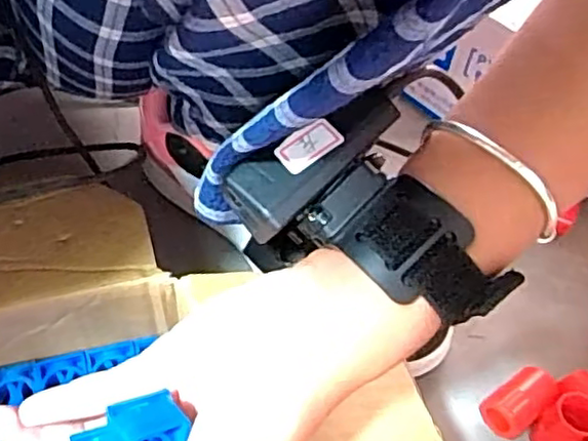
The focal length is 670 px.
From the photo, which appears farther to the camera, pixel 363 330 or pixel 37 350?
pixel 37 350

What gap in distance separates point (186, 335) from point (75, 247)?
0.101 meters

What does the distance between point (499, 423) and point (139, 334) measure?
19.8 cm

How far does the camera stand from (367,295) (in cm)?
22.6

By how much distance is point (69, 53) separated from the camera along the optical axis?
32.3cm

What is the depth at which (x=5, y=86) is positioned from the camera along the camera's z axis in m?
0.410

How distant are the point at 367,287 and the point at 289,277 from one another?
3.4 centimetres

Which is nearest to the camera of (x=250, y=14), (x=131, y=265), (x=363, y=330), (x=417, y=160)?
(x=250, y=14)

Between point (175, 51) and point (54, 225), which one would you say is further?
point (54, 225)

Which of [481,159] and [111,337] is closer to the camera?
[481,159]

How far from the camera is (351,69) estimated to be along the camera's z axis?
0.598 feet

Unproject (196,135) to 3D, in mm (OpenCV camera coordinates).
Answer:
(-53, -46, 359)

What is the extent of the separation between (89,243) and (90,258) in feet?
0.038

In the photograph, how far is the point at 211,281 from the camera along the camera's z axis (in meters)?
0.302

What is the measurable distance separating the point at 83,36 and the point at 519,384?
0.292 meters

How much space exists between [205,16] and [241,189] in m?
0.078

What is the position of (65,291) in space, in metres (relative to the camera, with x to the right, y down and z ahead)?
(-0.107, 0.033, 0.304)

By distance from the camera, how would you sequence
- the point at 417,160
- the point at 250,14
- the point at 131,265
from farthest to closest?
the point at 131,265 → the point at 417,160 → the point at 250,14

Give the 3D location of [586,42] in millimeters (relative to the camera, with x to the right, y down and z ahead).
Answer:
(94, -57, 230)

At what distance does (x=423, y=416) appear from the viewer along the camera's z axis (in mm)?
308

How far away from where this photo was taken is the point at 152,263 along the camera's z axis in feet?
1.047

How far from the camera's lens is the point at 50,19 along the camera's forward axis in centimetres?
29.6

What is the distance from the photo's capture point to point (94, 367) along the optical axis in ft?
1.099
